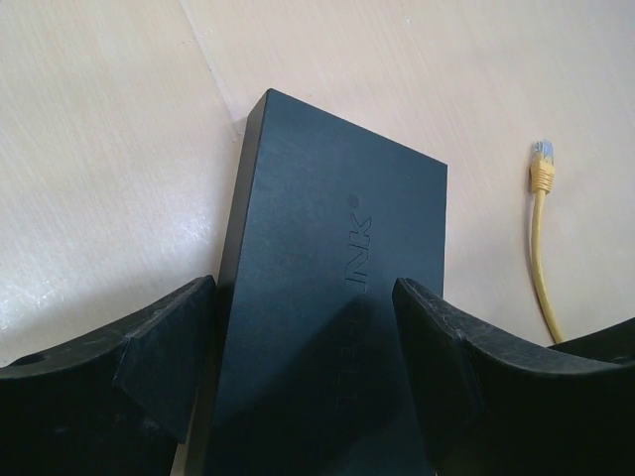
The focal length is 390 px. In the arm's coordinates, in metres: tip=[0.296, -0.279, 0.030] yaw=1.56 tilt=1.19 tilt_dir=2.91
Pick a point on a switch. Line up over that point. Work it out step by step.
Switch: pixel (328, 248)
Where the gripper would land: (305, 285)
Error right in the picture ≈ 0.005 m
Error up in the picture ≈ 0.013 m
Picture right, in the arm's axes = (cos(yaw), sin(yaw)) = (cos(1.56), sin(1.56)) = (0.011, 1.000)
Picture up, in the arm's axes = (-sin(yaw), cos(yaw)) = (-1.000, 0.011)
Move = error right * picture right + error up * picture up = 0.005 * (0.011, 1.000) + 0.013 * (-1.000, 0.011) = (-0.013, 0.005) m
Target = tip + move = (0.296, -0.279) + (-0.013, 0.005) = (0.283, -0.274) m
Distance to move = sqrt((-0.013)^2 + 0.005^2) = 0.014 m
Already lined up (within 0.02 m)? 0.014 < 0.02, so yes
